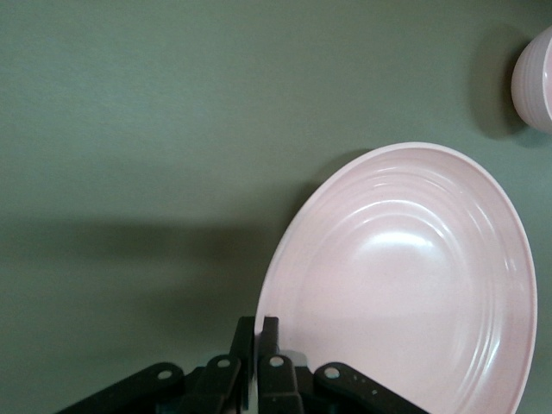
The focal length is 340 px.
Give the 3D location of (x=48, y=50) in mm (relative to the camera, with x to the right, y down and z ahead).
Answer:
(-160, -112, 231)

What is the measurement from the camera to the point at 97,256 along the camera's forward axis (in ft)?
0.851

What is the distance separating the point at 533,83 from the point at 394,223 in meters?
0.293

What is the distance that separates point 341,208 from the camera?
19.9cm

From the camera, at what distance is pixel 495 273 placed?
0.773ft

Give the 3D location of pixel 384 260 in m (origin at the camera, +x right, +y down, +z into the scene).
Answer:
(0.069, 0.032, 0.217)

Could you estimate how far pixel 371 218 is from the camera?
210mm

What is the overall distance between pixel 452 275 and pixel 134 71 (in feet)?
0.915

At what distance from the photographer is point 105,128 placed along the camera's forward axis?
0.251m

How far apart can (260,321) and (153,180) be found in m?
0.164

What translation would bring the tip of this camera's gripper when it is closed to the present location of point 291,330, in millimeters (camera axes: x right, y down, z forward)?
(17, 3, 17)

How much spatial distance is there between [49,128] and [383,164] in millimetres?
232

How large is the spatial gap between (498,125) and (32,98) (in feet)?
1.577

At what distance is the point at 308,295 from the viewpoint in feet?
0.626

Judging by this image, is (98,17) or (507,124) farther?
(507,124)

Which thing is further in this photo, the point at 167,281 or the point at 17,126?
the point at 167,281

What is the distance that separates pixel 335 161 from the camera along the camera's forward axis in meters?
0.329

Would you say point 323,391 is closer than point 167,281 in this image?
Yes

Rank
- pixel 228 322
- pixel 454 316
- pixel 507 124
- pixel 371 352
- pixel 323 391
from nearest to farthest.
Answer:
pixel 323 391 < pixel 371 352 < pixel 454 316 < pixel 228 322 < pixel 507 124

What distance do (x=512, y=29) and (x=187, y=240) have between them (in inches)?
17.65

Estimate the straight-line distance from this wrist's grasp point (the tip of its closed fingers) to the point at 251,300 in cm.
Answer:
15.2

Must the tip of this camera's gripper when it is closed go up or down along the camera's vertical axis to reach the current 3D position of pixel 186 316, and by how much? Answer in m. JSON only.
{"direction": "down", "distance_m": 0.031}

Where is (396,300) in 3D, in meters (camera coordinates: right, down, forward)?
(0.078, 0.060, 0.221)

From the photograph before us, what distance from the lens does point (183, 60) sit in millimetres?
265

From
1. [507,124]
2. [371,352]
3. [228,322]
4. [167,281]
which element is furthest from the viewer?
[507,124]

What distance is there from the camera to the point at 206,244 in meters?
0.291

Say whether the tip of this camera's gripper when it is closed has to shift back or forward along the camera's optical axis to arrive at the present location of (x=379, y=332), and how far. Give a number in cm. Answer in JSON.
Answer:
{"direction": "forward", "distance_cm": 5.2}
